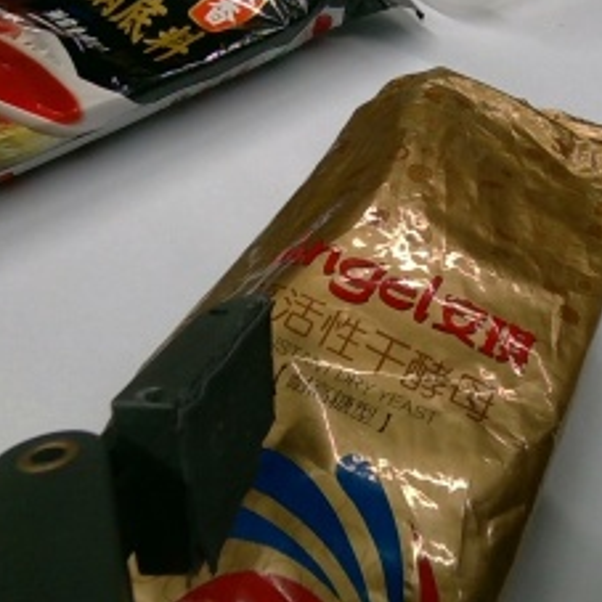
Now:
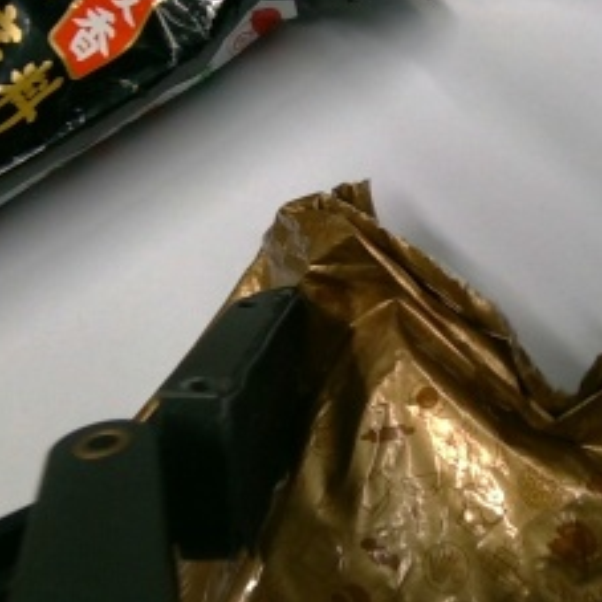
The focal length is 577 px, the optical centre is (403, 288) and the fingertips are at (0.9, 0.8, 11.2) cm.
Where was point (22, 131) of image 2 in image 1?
[179, 58]
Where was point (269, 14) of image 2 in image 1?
[325, 20]
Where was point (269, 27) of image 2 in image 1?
[321, 32]
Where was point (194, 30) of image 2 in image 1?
[296, 11]
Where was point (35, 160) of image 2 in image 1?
[195, 71]
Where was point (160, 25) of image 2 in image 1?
[273, 6]
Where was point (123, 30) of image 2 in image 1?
[246, 8]
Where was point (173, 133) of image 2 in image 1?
[259, 89]
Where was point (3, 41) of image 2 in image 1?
[153, 14]
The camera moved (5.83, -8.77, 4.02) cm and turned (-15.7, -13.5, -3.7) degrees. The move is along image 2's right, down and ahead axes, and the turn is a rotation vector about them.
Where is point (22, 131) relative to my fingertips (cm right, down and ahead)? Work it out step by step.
Same point in image 1: (179, 58)
Lens distortion: small
With the camera's turn undone = (179, 58) rotated by (15.7, 13.5, 3.7) degrees = (324, -143)
Parallax in x = 324 − 22 = 302 px
Pixels from centre = 324 − 403 = -79 px
Depth = (focal length × move right − pixels from centre × move ahead) / parallax = (577 × 5.83 − (-79) × 4.02) / 302 = (3363.91 − (-317.58)) / 302 = 3681.49 / 302 = 12.2 cm
Right of the camera ≈ -8.2 cm
Down from the camera ≈ -3.4 cm
Offset = (right, down, depth) − fingertips = (-8.2, -3.4, 12.2) − (0.9, 0.8, 11.2) = (-9.1, -4.2, 1.0) cm
Would closing now pinch that exact spot? no
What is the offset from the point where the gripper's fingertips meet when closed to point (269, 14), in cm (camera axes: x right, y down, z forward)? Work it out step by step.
Same point in image 1: (325, 20)
Lens distortion: small
With the camera's turn undone = (325, 20) rotated by (15.7, 13.5, 3.7) degrees = (487, -208)
Parallax in y = -208 − 14 = -222 px
Pixels from centre = -208 − 288 = -496 px
Depth = (focal length × move down − pixels from centre × move ahead) / parallax = (577 × (-8.77) − (-496) × 4.02) / (-222) = (-5060.29 − (-1993.92)) / (-222) = -3066.37 / (-222) = 13.8 cm
Right of the camera = (x − centre x) × depth / focal length = (269 − 403) × 13.8 / 577 = -3.2 cm
Down from the camera = (y − centre y) × depth / focal length = (14 − 288) × 13.8 / 577 = -6.6 cm
Offset = (right, down, depth) − fingertips = (-3.2, -6.6, 13.8) − (0.9, 0.8, 11.2) = (-4.1, -7.4, 2.6) cm
Would closing now pinch that exact spot? no
